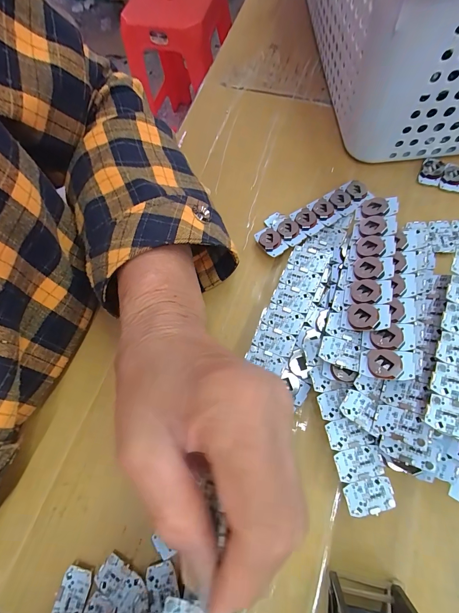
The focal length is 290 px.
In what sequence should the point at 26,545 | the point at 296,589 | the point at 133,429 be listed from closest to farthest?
1. the point at 133,429
2. the point at 296,589
3. the point at 26,545

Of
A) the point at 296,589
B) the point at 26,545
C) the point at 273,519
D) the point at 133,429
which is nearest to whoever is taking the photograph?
the point at 273,519

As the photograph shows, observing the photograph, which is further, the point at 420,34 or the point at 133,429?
the point at 420,34

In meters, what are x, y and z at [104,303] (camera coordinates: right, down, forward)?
(-0.082, -0.001, 0.196)

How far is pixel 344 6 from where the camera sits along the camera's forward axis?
234 millimetres

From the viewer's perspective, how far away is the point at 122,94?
0.236m

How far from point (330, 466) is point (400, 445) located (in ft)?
0.158

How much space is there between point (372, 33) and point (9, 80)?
226 millimetres

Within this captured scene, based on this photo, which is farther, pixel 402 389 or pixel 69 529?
pixel 69 529

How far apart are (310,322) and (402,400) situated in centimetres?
7.8

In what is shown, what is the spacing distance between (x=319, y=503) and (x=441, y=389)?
0.341ft

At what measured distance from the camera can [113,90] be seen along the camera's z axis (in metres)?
0.236

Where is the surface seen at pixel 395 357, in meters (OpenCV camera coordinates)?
(0.099, 0.031, 0.169)

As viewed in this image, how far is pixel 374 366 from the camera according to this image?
0.171 metres

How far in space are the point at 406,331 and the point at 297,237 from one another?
111mm

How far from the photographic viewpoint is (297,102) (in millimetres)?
319

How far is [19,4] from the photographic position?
182 millimetres

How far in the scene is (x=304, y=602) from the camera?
162 millimetres

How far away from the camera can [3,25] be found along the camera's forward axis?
0.177 meters

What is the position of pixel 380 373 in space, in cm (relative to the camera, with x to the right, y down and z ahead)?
(9.0, 4.0, 16.7)

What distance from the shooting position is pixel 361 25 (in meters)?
0.207

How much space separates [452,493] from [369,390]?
69mm

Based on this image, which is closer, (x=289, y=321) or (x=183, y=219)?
(x=183, y=219)
